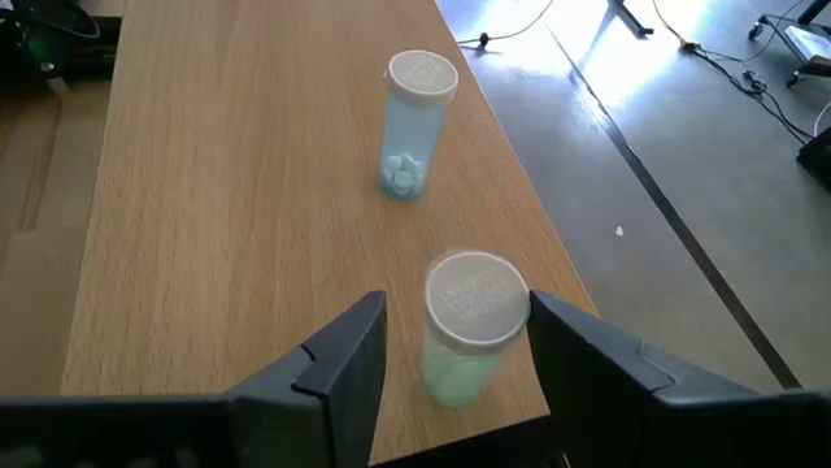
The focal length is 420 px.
Input: how far to the pale blue bottle at pixel (422, 76) from gripper tips in each direction
Output: Left: 1.1 cm; up: 5.6 cm; forward: 6.4 cm.
